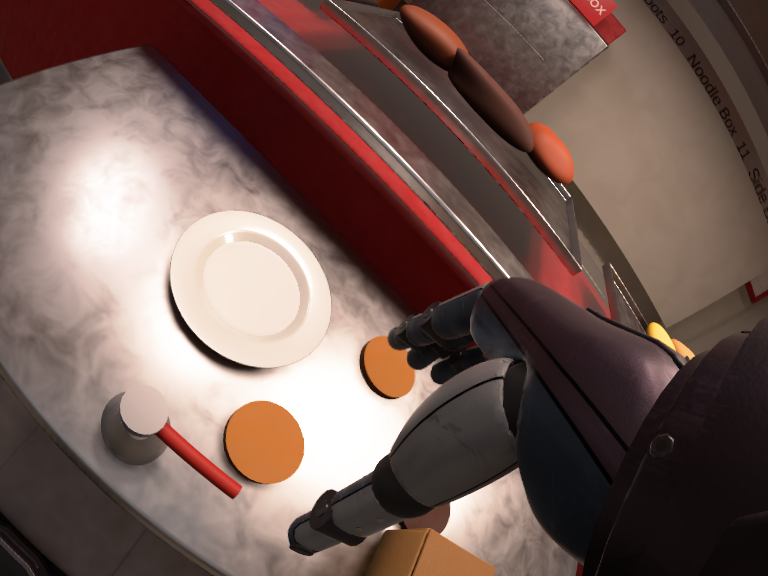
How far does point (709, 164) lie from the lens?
2.232 meters

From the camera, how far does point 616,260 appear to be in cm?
342.8

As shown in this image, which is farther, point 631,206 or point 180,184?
point 631,206

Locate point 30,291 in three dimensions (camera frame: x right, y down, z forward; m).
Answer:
(-0.422, 0.004, 0.328)

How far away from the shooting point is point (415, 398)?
659mm

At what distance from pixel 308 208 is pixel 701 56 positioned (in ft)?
10.871

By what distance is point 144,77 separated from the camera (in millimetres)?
585

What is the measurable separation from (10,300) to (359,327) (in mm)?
532

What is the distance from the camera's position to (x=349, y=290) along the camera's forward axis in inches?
26.90

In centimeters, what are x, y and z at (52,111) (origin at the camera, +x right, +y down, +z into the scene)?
(-54.2, -28.9, 42.3)

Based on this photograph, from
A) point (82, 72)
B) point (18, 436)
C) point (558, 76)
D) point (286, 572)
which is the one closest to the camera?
point (286, 572)

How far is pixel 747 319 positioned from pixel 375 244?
4493 mm

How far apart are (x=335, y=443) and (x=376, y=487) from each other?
46.8 centimetres

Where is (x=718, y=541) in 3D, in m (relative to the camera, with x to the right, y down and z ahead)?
(0.030, 0.023, 0.020)

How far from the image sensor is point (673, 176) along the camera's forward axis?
2433 mm

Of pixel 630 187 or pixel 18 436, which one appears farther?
pixel 630 187

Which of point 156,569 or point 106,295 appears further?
point 156,569

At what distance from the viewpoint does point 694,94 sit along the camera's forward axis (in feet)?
6.611

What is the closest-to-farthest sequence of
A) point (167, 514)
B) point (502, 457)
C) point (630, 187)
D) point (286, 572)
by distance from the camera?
point (502, 457), point (167, 514), point (286, 572), point (630, 187)

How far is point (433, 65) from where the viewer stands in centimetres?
109.2

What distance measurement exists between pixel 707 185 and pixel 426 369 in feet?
10.465

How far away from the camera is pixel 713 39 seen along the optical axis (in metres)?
1.362

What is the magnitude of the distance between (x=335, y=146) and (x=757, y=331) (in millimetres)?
744
